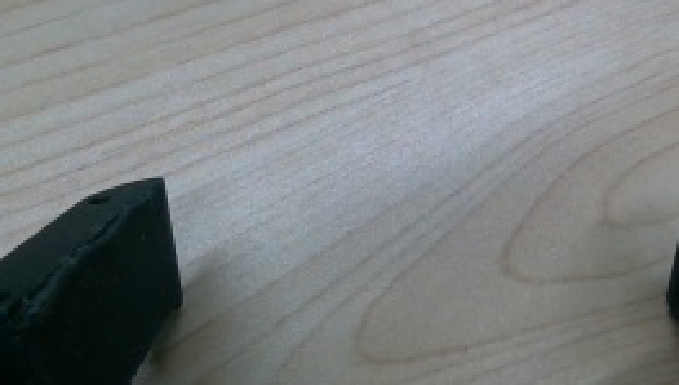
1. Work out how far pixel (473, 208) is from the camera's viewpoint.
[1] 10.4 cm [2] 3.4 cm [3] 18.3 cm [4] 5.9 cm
[1]
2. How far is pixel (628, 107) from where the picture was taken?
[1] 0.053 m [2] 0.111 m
[2]
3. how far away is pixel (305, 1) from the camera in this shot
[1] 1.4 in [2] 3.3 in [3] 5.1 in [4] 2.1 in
[3]
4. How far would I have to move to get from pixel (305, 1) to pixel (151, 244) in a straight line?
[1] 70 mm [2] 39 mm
[1]
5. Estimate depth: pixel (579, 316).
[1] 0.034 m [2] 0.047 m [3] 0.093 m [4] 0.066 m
[3]
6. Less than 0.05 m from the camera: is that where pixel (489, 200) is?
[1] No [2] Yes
[1]
